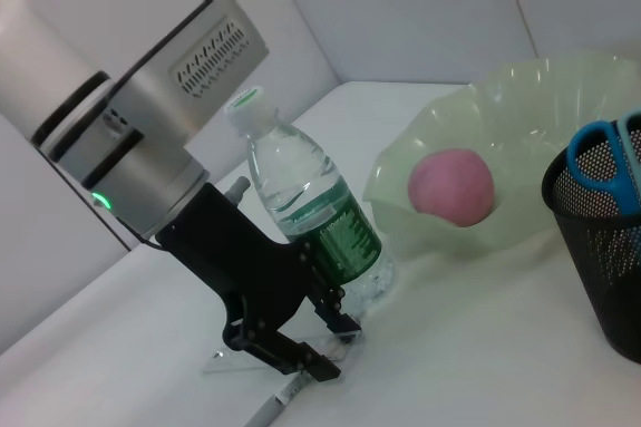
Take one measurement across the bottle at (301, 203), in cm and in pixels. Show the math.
Physical size ≈ 5.7 cm
Edges: (274, 221), (341, 177)
Apparent size = √((341 − 274)² + (221 − 177)²) = 80 px
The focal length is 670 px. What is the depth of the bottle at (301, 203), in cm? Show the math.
Distance from the camera = focal length × physical size / apparent size = 670 × 5.7 / 80 = 47.7 cm
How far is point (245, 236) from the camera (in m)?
0.411
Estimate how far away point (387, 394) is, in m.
0.436
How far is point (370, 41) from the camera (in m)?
0.821
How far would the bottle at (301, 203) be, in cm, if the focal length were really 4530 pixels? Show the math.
Distance from the camera = focal length × physical size / apparent size = 4530 × 5.7 / 80 = 322.8 cm
